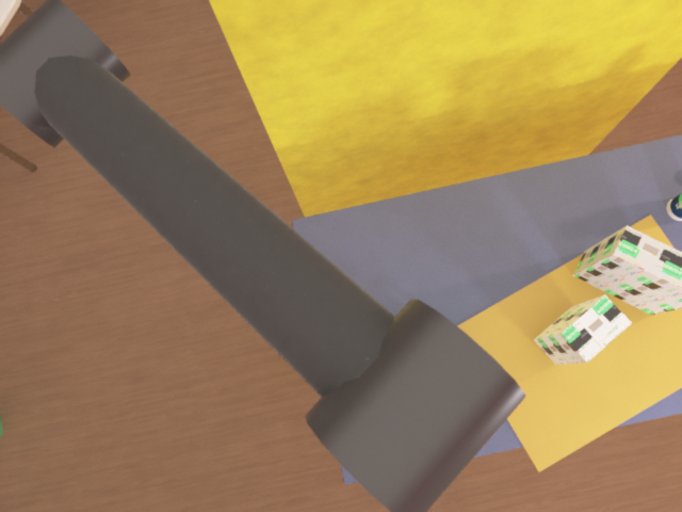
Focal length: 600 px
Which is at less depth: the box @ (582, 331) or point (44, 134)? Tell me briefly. point (44, 134)
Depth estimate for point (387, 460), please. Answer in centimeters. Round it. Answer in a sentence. The camera is 38 cm from point (387, 460).
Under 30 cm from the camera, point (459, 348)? No.
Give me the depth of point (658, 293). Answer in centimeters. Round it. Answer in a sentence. It's 105 cm away.
